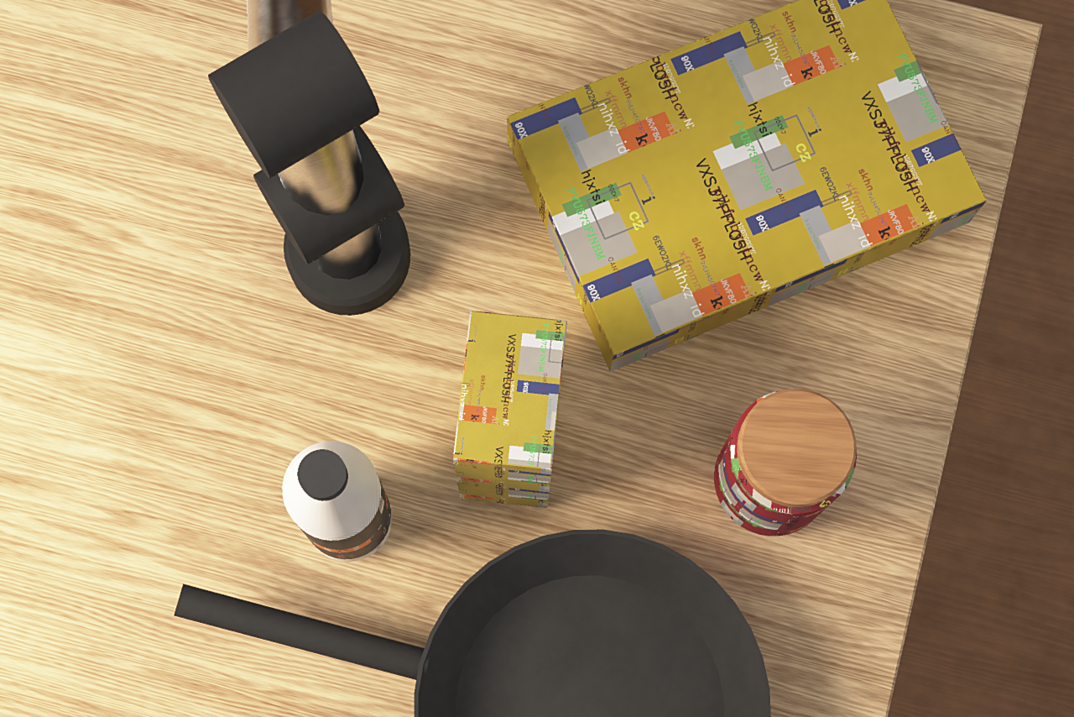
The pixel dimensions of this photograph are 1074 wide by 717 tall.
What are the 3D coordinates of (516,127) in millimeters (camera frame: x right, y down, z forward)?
(-15, -165, 1370)

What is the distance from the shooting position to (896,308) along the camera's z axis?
1.40 metres

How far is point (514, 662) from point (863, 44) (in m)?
0.51

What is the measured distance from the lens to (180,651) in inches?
52.78

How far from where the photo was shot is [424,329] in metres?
1.39

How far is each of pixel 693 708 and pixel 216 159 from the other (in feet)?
1.73

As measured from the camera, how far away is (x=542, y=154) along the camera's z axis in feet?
4.48

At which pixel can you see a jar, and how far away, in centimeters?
(785, 462), 123.6 centimeters

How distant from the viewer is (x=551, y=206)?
135.8 cm

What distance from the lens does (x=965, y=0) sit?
7.229 ft

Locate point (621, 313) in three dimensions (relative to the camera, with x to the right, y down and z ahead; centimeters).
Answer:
(5.9, -3.1, 134.1)

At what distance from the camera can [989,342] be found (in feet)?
6.94

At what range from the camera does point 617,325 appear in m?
1.34

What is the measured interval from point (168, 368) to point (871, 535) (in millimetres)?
516

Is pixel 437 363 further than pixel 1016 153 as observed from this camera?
No

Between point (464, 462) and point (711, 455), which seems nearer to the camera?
point (464, 462)

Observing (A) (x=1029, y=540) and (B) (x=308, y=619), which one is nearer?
(B) (x=308, y=619)

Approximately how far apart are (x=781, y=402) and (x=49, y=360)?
0.53m
